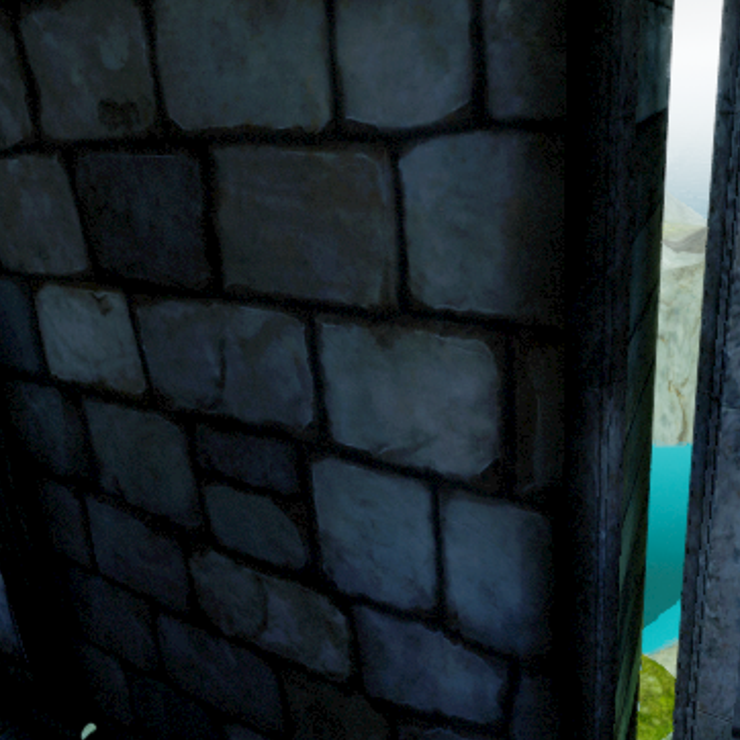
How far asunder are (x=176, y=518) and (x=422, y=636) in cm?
100

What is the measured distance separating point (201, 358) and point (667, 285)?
2916 centimetres

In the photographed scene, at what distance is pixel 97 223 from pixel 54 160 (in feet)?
0.86

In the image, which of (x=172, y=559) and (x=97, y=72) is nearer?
(x=97, y=72)

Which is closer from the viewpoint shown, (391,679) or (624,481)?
(624,481)

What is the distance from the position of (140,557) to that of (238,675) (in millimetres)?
596

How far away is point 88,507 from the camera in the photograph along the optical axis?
2.80m

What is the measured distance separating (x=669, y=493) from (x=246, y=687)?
27791mm

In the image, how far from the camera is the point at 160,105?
1.77m

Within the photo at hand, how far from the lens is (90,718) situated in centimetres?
361

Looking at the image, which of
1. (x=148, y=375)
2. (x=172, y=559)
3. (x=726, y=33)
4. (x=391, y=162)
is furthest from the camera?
(x=172, y=559)

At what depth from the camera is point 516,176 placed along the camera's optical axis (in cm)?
138

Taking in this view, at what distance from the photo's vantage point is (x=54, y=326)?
245 cm

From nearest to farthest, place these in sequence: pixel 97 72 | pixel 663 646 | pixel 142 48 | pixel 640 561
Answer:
pixel 142 48, pixel 97 72, pixel 640 561, pixel 663 646

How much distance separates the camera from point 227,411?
2153mm

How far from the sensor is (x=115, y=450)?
8.40 ft

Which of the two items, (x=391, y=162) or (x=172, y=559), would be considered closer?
(x=391, y=162)

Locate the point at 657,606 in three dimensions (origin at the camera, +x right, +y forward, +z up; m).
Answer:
(11.12, 27.07, -8.95)

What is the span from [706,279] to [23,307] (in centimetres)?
234

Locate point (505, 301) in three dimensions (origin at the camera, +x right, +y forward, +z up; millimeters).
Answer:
(313, 1511, 165)

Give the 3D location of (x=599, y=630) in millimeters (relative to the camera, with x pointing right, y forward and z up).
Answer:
(576, 1760, -641)

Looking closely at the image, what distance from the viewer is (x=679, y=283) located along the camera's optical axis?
27670 millimetres

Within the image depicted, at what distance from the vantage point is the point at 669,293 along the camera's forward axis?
27599 mm
